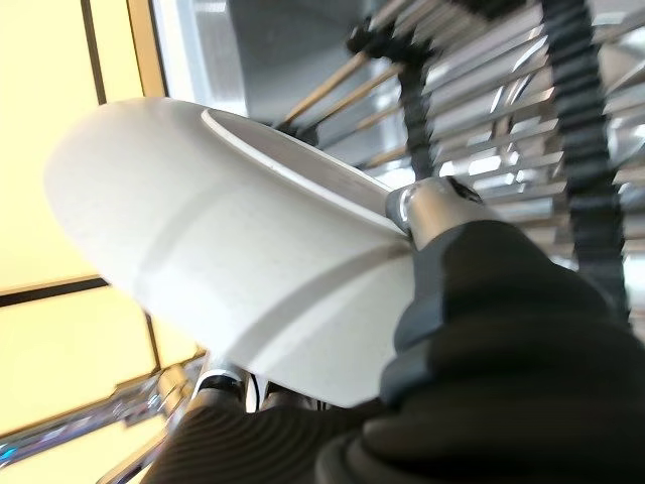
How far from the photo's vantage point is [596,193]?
0.152 metres
